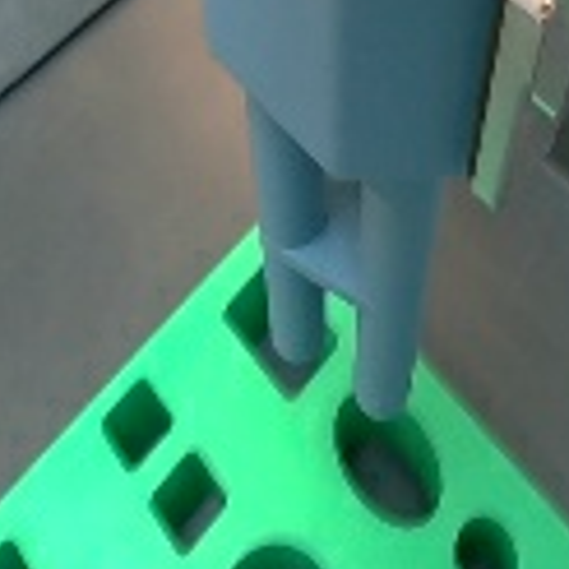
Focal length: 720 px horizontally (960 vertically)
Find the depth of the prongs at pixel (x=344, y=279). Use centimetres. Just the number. 19.7
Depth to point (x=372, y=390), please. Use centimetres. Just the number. 22.1
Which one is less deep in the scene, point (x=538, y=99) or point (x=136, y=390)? point (x=538, y=99)
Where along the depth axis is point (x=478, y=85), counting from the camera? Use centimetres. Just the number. 12.7
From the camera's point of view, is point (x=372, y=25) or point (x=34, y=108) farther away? point (x=34, y=108)
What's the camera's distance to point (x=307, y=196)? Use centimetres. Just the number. 18.7
